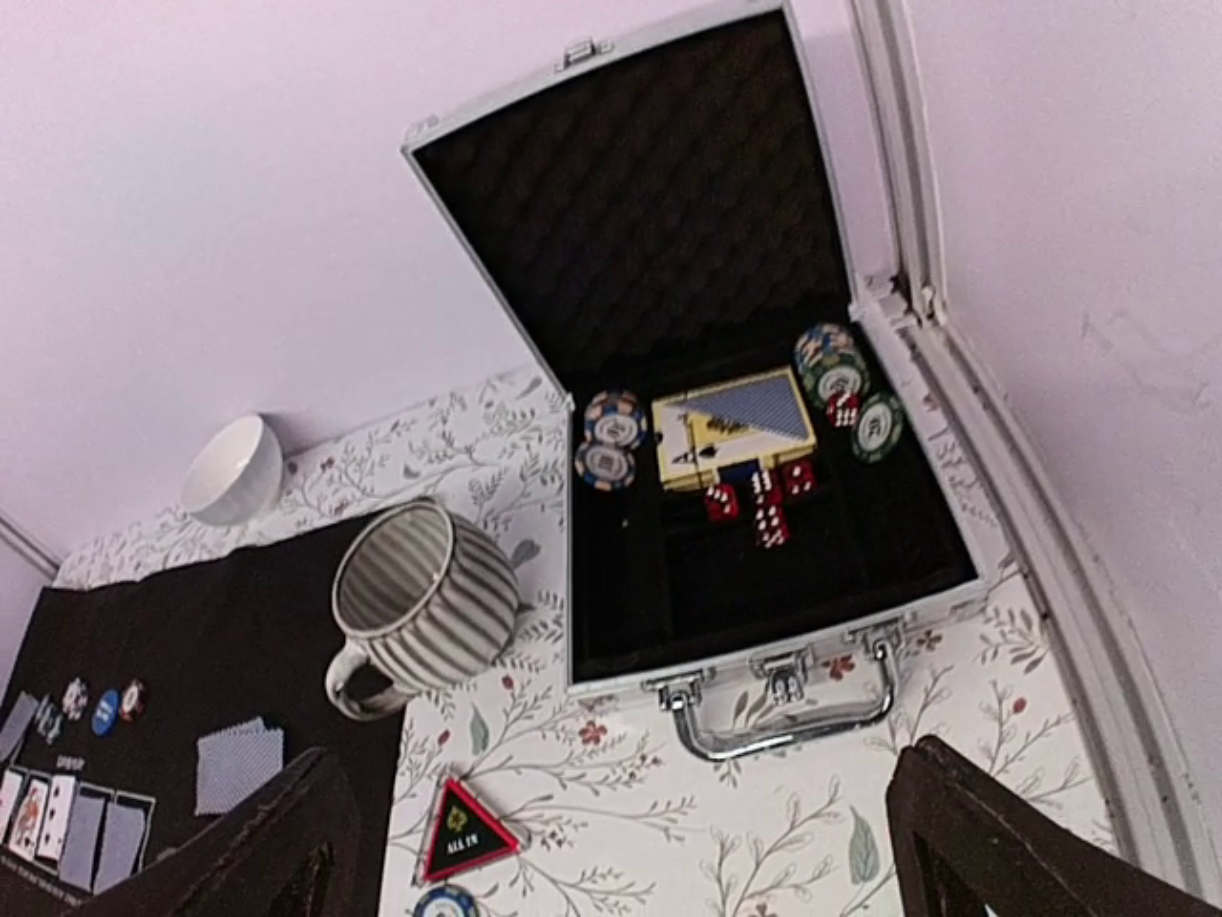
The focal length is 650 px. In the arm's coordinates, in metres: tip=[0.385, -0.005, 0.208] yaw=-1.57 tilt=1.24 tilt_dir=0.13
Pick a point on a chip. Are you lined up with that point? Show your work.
Chip: pixel (881, 421)
Going straight down, the gripper lands at: (790, 888)
Offset right in the picture ≈ 0.092 m
Offset up in the picture ≈ 0.219 m
Picture right, in the arm's axes = (cos(yaw), sin(yaw)) = (cos(-1.57), sin(-1.57)) = (0.001, -1.000)
Picture up, in the arm's axes = (-sin(yaw), cos(yaw)) = (1.000, 0.001)
Move = offset right × picture right + offset up × picture up = 0.092 × (0.001, -1.000) + 0.219 × (1.000, 0.001) = (0.219, -0.092) m
New position = tip + move = (0.385, -0.005) + (0.219, -0.092) = (0.604, -0.097) m
Length of the move = √(0.219² + (-0.092)²) = 0.238 m
Lined up (within 0.02 m)? 0.238 ≥ 0.02, so no
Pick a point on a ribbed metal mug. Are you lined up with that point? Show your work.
Ribbed metal mug: pixel (443, 610)
Going straight down, the gripper lands at: (790, 888)
Offset right in the picture ≈ -0.141 m
Offset up in the picture ≈ 0.135 m
Picture right, in the arm's axes = (cos(yaw), sin(yaw)) = (cos(-1.57), sin(-1.57)) = (0.001, -1.000)
Picture up, in the arm's axes = (-sin(yaw), cos(yaw)) = (1.000, 0.001)
Move = offset right × picture right + offset up × picture up = -0.141 × (0.001, -1.000) + 0.135 × (1.000, 0.001) = (0.135, 0.141) m
New position = tip + move = (0.385, -0.005) + (0.135, 0.141) = (0.520, 0.136) m
Length of the move = √(0.135² + 0.141²) = 0.195 m
Lined up (within 0.02 m)? 0.195 ≥ 0.02, so no
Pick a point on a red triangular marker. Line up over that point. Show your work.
Red triangular marker: pixel (468, 839)
Going straight down, the gripper lands at: (790, 888)
Offset right in the picture ≈ -0.156 m
Offset up in the picture ≈ 0.034 m
Picture right, in the arm's axes = (cos(yaw), sin(yaw)) = (cos(-1.57), sin(-1.57)) = (0.001, -1.000)
Picture up, in the arm's axes = (-sin(yaw), cos(yaw)) = (1.000, 0.001)
Move = offset right × picture right + offset up × picture up = -0.156 × (0.001, -1.000) + 0.034 × (1.000, 0.001) = (0.034, 0.156) m
New position = tip + move = (0.385, -0.005) + (0.034, 0.156) = (0.419, 0.151) m
Length of the move = √(0.034² + 0.156²) = 0.160 m
Lined up already (within 0.02 m)? 0.160 ≥ 0.02, so no
